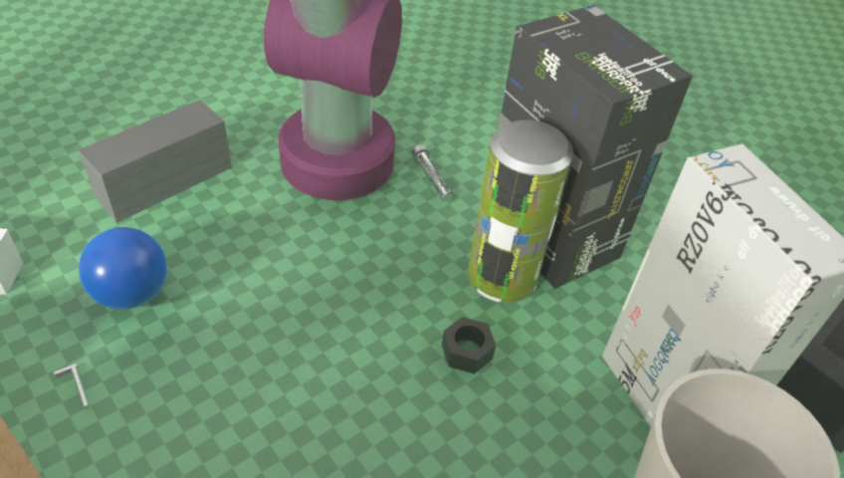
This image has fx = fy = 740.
how wide would u say the nut @ 474,335 is
Report lengths in cm.
Answer:
3.5
Tell me the width of the can @ 518,208 in the real world. Report lengths in cm.
Answer:
5.1
Camera-wise, the hex key @ 77,382 or the box @ 726,280, which is closer?
Answer:
box
If I drew a straight line from the nut @ 474,335 to the box @ 726,280, how long would it be? Report lengths in cm.
Answer:
18.5
Give me the range from the camera to the can @ 518,208. Report lengths in cm.
Answer:
47.1
